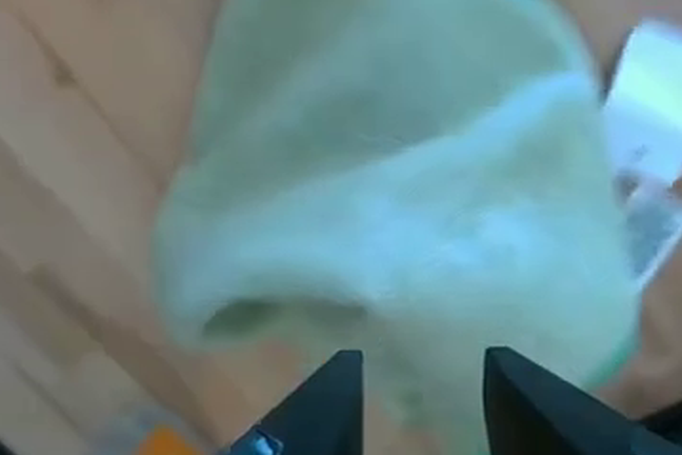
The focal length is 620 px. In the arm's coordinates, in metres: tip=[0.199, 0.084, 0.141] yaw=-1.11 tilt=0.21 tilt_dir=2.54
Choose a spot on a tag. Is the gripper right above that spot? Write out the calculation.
Tag: at (654, 99)
Spot straight below the gripper: (466, 240)
Gap right in the image: about 0.061 m
Gap up in the image: about 0.024 m
Image right, in the arm's axes = (cos(yaw), sin(yaw)) = (cos(-1.11), sin(-1.11)) = (0.445, -0.896)
Image up, in the arm's axes = (-sin(yaw), cos(yaw)) = (0.896, 0.445)
Move = gap right * image right + gap up * image up = 0.061 * (0.445, -0.896) + 0.024 * (0.896, 0.445) = (0.049, -0.044) m
New position = tip + move = (0.199, 0.084) + (0.049, -0.044) = (0.248, 0.040) m
Distance to move = sqrt(0.049^2 + (-0.044)^2) = 0.066 m
Lined up (within 0.02 m)? 0.066 >= 0.02, so no
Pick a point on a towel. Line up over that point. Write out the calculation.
Towel: at (402, 204)
Spot straight below the gripper: (466, 240)
Gap right in the image: about -0.018 m
Gap up in the image: about 0.009 m
Image right, in the arm's axes = (cos(yaw), sin(yaw)) = (cos(-1.11), sin(-1.11)) = (0.445, -0.896)
Image up, in the arm's axes = (-sin(yaw), cos(yaw)) = (0.896, 0.445)
Move = gap right * image right + gap up * image up = -0.018 * (0.445, -0.896) + 0.009 * (0.896, 0.445) = (0.000, 0.020) m
New position = tip + move = (0.199, 0.084) + (0.000, 0.020) = (0.199, 0.104) m
Distance to move = sqrt(0.000^2 + 0.020^2) = 0.02000 m
Lined up already (within 0.02 m)? 0.02000 >= 0.02, so no
